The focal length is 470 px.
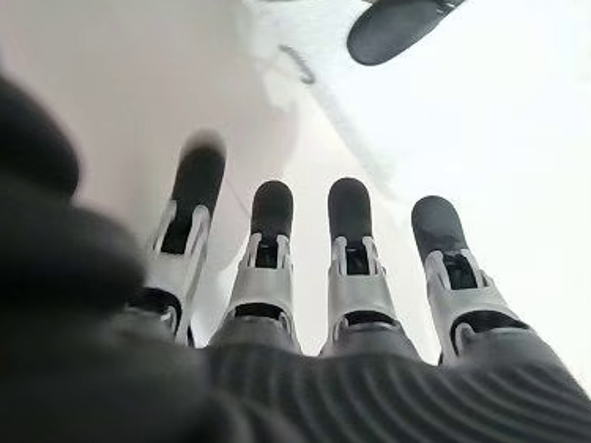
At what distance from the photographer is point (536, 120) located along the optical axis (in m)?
0.516

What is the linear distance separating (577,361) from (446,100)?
0.363 m

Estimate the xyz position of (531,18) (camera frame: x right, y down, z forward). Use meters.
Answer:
(0.241, -0.209, 0.483)

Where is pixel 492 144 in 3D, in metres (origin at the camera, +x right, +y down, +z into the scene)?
(0.219, -0.087, 0.530)

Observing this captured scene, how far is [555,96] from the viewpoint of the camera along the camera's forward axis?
506mm

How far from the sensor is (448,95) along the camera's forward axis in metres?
0.517

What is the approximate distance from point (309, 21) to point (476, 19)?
6.86 inches

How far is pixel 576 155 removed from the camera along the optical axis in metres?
0.523

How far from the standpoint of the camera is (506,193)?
54.5cm

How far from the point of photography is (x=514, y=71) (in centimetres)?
50.2

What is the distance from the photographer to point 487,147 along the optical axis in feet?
1.741

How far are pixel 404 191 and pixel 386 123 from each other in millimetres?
83

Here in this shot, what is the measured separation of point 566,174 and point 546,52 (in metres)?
0.134

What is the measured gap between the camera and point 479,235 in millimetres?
565

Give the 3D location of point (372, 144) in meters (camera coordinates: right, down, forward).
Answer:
(0.089, -0.090, 0.544)

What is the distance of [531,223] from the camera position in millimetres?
553
